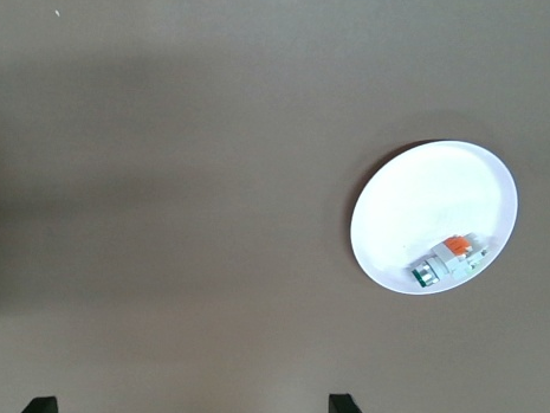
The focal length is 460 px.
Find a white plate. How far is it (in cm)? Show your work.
Position in the image: (446, 188)
Edges: (372, 279), (495, 156)
Span in the image = sqrt((495 - 372)**2 + (279 - 156)**2) = 174 px
Physical span ~ 18.7 cm
Depth = focal length * physical span / span in the image = 460 * 18.7 / 174 = 49.4 cm
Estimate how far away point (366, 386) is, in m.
0.63
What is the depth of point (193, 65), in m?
0.46
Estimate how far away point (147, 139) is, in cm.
48.5
